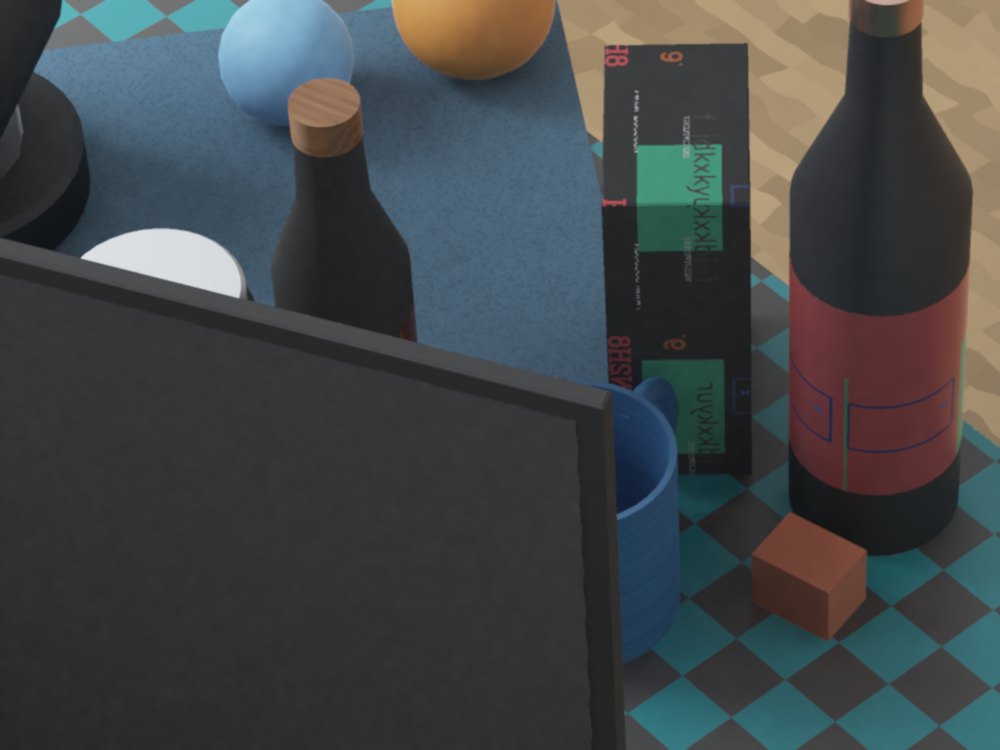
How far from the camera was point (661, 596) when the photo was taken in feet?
5.941

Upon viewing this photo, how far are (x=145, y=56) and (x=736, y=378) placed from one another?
0.418m

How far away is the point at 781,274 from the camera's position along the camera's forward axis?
2852mm

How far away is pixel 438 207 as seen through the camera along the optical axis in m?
2.025

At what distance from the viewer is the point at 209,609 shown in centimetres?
143.7

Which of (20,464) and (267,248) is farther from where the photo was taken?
(267,248)

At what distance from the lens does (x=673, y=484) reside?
70.02 inches

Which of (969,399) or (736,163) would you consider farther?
(969,399)

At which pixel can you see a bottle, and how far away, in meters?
(879,300), 1.743 meters

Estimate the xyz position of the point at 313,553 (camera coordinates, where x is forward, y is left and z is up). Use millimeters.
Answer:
(1393, 62, -59)

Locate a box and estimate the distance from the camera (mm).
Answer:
(681, 239), 1789 mm

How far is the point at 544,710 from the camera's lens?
140.5 centimetres

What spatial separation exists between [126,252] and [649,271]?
0.751 ft

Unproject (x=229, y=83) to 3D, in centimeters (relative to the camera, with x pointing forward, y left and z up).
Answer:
(204.1, 13.1, 14.1)

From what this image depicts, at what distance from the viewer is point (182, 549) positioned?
4.655 ft

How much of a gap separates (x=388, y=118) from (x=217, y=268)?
27.0 centimetres

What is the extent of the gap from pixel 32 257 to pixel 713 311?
53.3cm

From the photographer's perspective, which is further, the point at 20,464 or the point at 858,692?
the point at 858,692

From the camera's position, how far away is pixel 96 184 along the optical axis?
204.8cm
